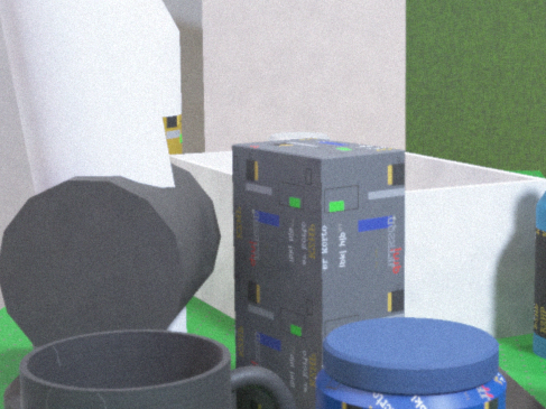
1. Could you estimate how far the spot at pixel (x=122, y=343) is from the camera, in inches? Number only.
21.4
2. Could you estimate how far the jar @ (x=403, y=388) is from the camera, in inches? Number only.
19.7
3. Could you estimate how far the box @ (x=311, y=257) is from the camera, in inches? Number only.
25.1
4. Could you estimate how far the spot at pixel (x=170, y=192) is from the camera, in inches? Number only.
25.6
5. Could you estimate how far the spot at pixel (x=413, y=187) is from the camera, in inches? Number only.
41.2
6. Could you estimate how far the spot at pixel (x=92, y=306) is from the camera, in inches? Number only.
24.3
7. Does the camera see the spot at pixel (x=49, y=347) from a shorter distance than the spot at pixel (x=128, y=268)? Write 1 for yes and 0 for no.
1
